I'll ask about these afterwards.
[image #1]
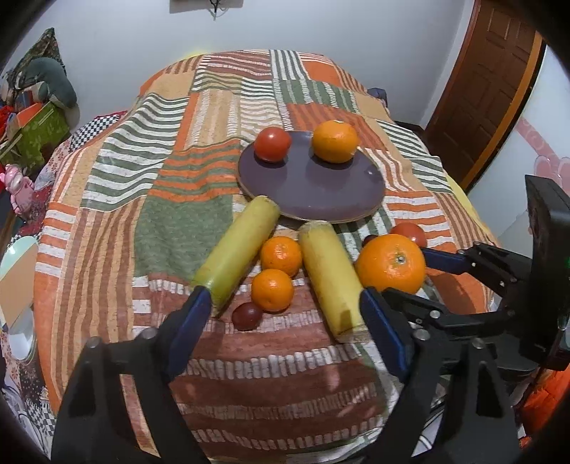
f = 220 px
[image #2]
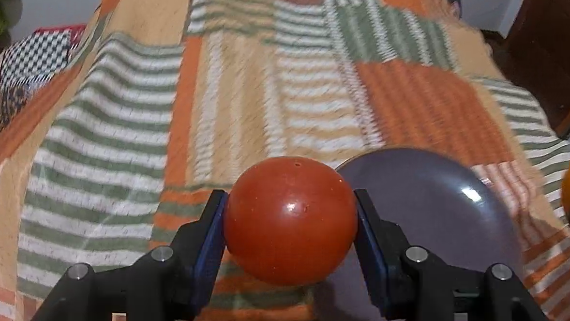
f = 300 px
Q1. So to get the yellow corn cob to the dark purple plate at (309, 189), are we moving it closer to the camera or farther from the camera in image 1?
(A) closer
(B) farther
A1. (B)

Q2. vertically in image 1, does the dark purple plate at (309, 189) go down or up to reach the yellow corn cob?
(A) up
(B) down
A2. (B)

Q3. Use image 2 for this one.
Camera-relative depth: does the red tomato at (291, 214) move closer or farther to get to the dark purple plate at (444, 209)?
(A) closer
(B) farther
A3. (B)

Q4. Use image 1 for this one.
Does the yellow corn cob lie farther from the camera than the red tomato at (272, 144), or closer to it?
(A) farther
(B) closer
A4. (B)

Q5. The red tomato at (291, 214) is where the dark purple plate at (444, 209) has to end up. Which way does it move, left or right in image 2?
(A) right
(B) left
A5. (B)

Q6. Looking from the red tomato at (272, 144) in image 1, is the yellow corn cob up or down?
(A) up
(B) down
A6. (B)

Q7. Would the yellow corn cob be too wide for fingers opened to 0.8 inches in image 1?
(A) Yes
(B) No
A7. (A)

